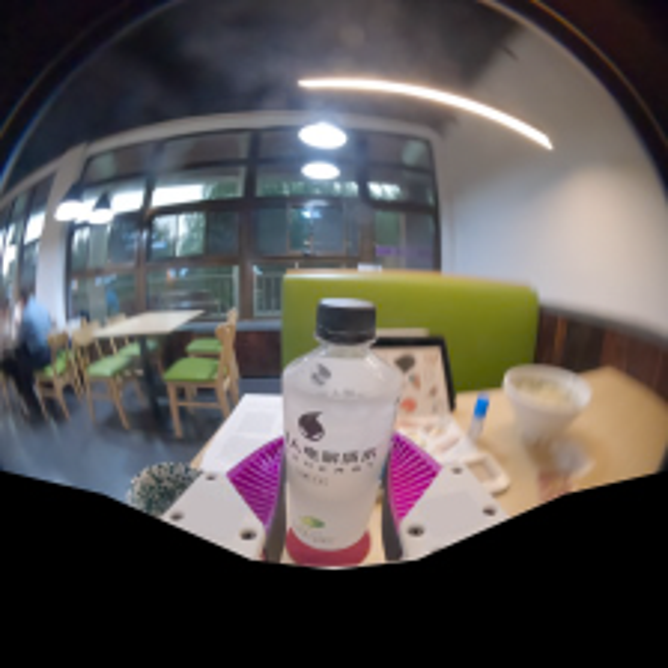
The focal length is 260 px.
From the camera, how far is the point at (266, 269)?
Roughly 280 cm.
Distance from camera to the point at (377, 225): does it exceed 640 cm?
No.
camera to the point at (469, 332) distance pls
Roughly 105 cm.
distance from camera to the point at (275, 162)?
Roughly 250 cm.
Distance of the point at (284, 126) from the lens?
Roughly 232 cm.
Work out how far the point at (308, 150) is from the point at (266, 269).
Roughly 154 cm.
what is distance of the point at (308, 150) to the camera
Roughly 251 cm.
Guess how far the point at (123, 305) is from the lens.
Roughly 252 cm.
